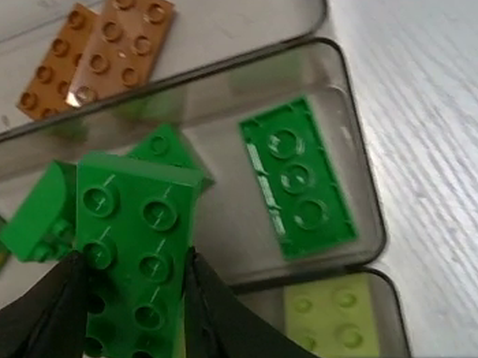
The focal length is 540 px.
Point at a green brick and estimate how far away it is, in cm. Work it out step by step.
Location: (303, 198)
Endpoints: (270, 111), (322, 250)
Span in pixels = sqrt((322 - 270)^2 + (250 - 111)^2) = 148 px
Actual span: about 6.3 cm
Distance = focal length * actual span / span in pixels = 540 * 6.3 / 148 = 23.0 cm
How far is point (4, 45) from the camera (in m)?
0.303
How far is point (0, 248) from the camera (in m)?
0.280
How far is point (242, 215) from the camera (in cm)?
24.8
